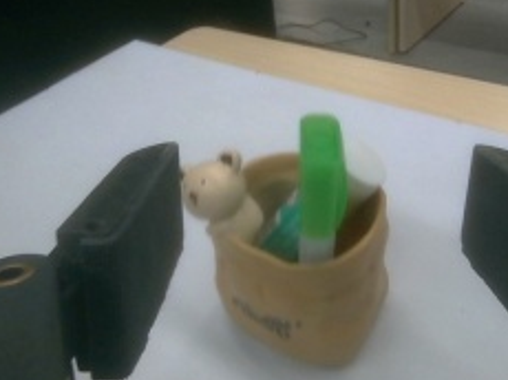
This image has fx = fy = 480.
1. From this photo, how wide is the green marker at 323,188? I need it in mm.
15 millimetres or so.
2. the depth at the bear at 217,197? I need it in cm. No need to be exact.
The depth is 19 centimetres.
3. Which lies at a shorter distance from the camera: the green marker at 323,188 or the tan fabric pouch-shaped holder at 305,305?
The green marker.
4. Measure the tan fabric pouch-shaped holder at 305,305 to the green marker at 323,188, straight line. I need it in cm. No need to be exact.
Approximately 6 centimetres.
